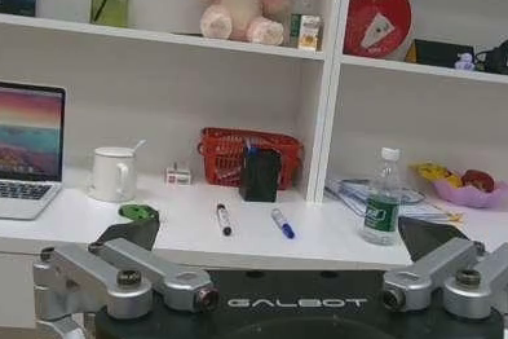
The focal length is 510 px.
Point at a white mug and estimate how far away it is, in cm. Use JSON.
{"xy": [113, 174], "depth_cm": 98.3}
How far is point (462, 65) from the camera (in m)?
1.22
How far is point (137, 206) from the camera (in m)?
0.92
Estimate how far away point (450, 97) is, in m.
1.42
